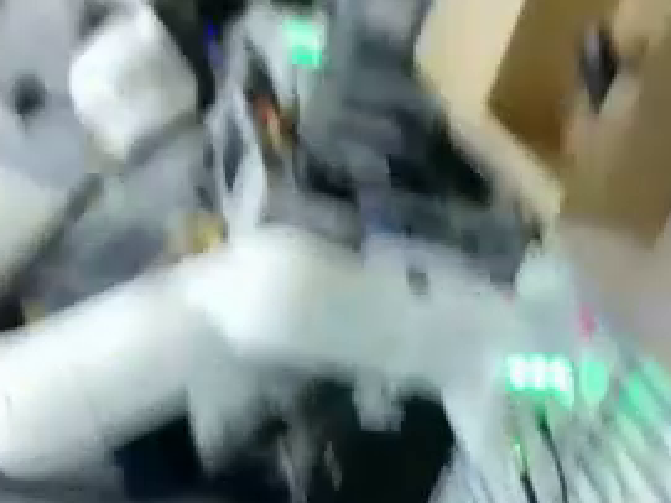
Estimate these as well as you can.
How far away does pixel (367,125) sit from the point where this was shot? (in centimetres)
272.5
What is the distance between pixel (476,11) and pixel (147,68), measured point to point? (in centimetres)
39.5
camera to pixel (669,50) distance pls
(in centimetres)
55.5
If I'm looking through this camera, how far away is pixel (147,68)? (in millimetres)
999
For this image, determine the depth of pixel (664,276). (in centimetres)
60.5
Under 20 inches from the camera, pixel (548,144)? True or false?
False.
